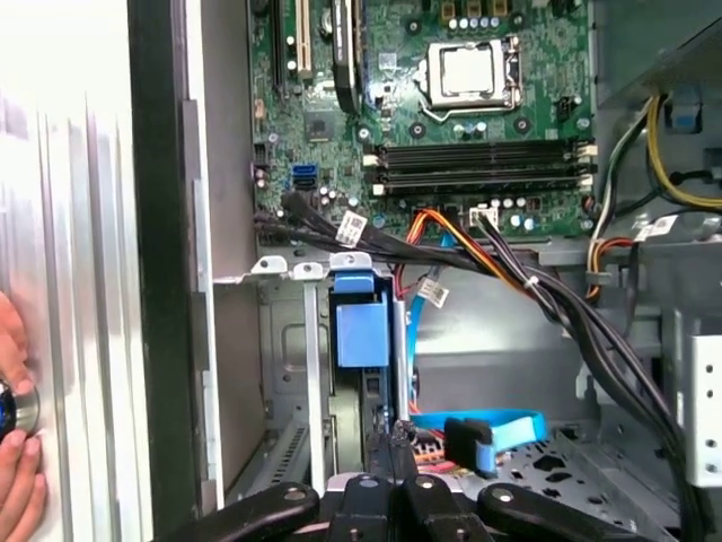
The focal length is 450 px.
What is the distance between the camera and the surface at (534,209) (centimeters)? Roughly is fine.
31 cm.
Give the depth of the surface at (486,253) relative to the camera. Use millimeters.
267 mm.
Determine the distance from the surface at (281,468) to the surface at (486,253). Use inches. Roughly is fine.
7 in.
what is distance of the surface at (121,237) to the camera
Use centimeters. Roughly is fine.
35 cm.
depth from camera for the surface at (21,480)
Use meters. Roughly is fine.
0.33 m.
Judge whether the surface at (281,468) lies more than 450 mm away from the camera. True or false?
False.
